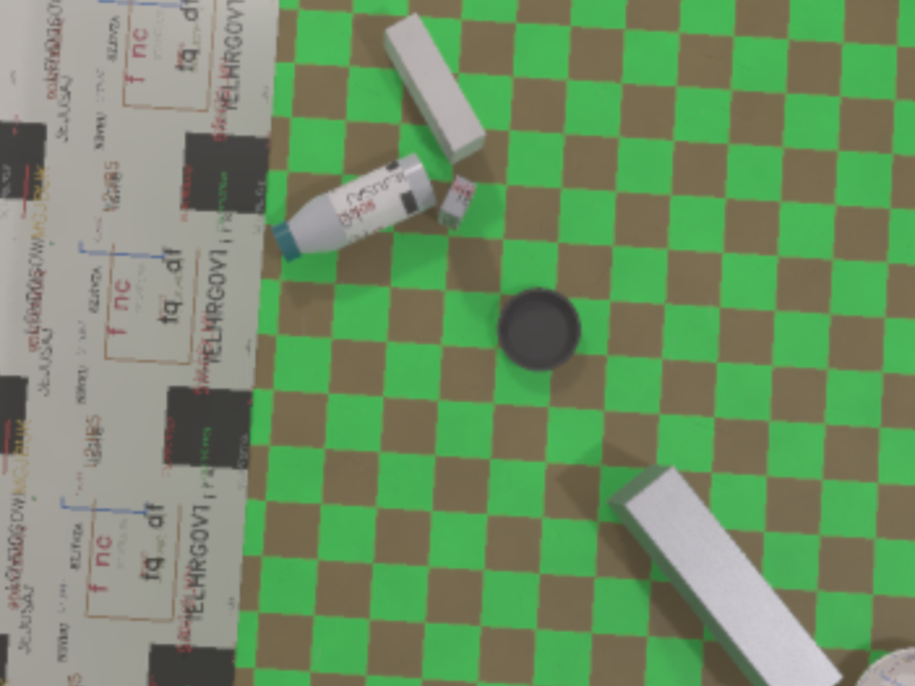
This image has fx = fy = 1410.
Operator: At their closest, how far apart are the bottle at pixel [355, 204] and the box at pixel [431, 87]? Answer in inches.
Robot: 0.9 inches
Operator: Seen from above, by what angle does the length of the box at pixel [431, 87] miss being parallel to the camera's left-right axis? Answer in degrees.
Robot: 60°
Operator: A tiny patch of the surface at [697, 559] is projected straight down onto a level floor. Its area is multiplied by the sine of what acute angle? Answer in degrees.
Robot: 90°
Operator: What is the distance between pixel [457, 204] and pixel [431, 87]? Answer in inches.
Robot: 3.7 inches
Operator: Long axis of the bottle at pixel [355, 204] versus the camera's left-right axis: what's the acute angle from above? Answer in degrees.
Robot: 25°
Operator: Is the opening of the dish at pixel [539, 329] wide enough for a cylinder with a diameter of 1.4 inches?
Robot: yes
